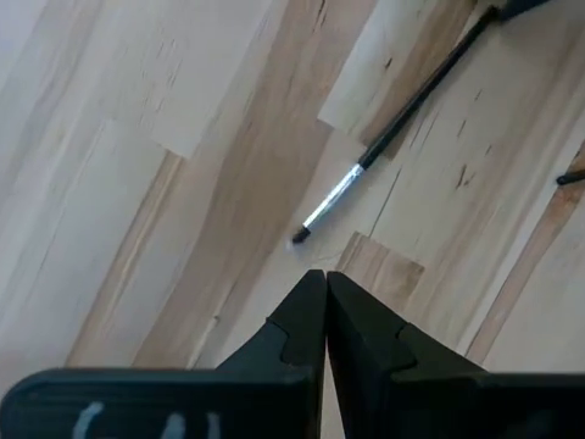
1. Based on this photo, what's the distance between point 486,124 and point 466,294, in millimetres? No need to be exact.
Around 90 mm.
2. Please determine how far apart point 240,93 and point 215,332 are. (in millimetres) No need to be exact.
Around 118 mm.
3. farther from camera: point 466,294 or point 107,40?
Point 466,294.
4. From the camera, how far is point 215,332, in millimetres? No need to be exact.
Around 199 mm.
5. Estimate the camera's range to point 129,166. (in millimetres) No need to be exact.
Around 187 mm.
6. Let me know the depth of point 486,124. (in millimetres) No need to be exact.
Around 202 mm.
7. What's the distance between point 129,166 and point 107,40, in millimetres? No need to be exact.
Around 57 mm.
